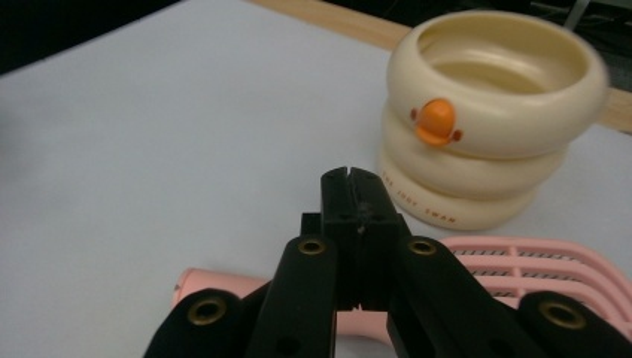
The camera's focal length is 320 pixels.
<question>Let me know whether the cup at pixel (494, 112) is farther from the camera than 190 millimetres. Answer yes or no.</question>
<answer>No.</answer>
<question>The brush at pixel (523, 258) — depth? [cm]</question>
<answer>15.1 centimetres.</answer>
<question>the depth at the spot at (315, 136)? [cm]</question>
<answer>26.9 centimetres.</answer>
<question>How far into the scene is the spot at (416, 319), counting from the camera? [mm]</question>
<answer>67 millimetres.</answer>
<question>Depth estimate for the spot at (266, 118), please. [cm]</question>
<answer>28.7 centimetres.</answer>
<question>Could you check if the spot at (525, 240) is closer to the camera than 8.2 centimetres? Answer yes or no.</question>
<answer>No.</answer>
